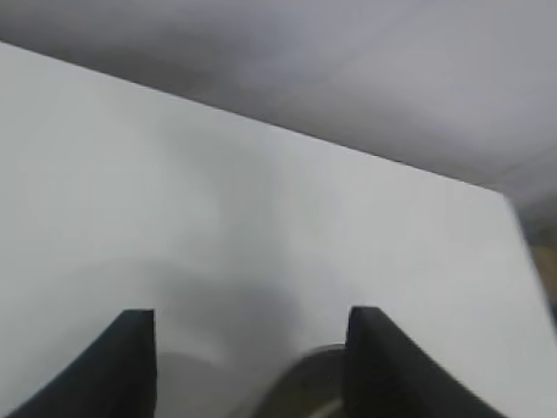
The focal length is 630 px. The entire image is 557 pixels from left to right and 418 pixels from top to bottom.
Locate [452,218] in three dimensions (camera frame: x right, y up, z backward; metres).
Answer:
(0.187, -0.010, -0.679)

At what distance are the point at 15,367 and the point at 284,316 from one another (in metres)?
0.201

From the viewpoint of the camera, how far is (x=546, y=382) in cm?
65.1

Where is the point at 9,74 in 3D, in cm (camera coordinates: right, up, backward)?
(-17.2, 8.6, -39.3)

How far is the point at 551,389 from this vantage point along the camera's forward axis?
2.135 feet

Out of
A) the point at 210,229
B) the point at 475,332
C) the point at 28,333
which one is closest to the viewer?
the point at 28,333

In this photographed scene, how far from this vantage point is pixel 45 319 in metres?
0.340

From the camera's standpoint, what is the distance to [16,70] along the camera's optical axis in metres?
0.399

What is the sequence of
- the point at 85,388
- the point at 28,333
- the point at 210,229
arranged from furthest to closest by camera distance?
the point at 210,229
the point at 28,333
the point at 85,388

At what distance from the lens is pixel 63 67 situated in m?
0.424

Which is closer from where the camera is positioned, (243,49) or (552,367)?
(243,49)

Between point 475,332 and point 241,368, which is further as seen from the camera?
point 475,332

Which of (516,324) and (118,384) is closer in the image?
(118,384)

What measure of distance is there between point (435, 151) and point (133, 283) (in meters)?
0.463

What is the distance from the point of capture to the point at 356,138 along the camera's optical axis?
683mm

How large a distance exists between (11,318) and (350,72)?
362 mm

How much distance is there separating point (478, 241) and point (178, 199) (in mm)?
382

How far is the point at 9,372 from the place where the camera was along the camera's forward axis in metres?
0.313

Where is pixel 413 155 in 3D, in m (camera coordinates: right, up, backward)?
(0.160, 0.064, -0.745)

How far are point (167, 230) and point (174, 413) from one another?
123mm

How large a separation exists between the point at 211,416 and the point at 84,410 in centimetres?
31.9

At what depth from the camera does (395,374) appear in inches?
3.64

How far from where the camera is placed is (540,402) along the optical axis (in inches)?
24.60
